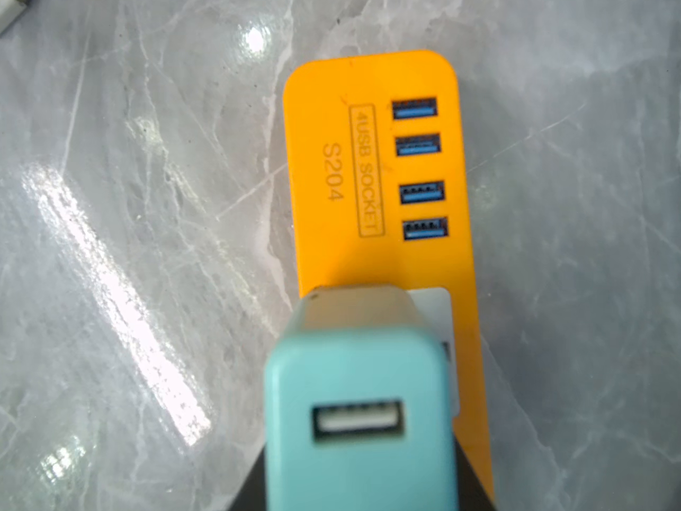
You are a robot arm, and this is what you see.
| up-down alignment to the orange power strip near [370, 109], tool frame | 2.6 in up |
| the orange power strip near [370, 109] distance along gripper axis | 1.5 in |
